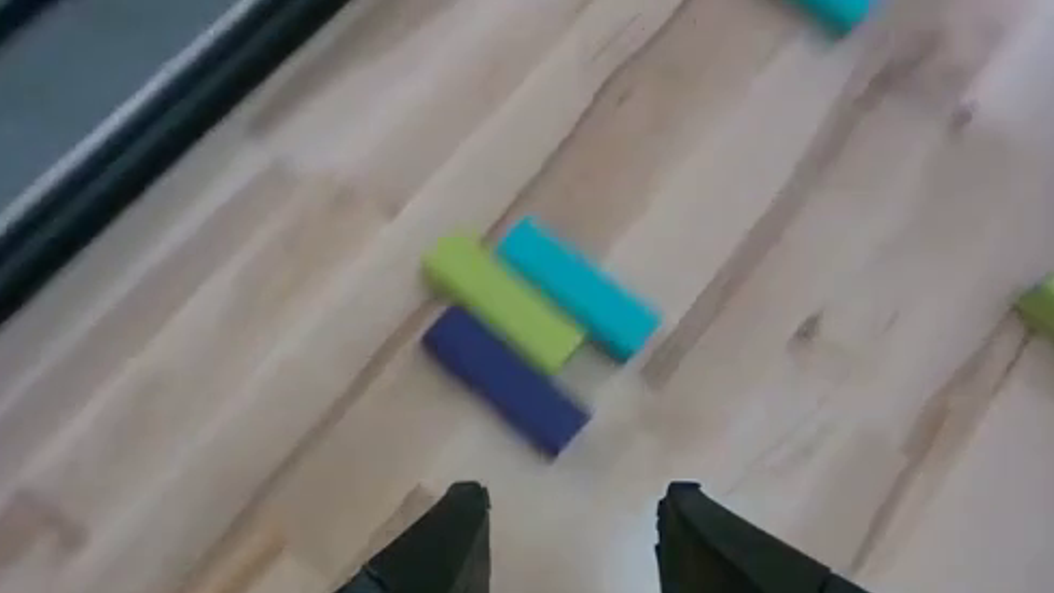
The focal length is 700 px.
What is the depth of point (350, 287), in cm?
31.4
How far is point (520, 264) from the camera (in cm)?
30.4
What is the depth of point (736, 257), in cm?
32.4
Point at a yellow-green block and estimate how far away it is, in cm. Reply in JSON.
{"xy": [466, 272], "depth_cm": 30.2}
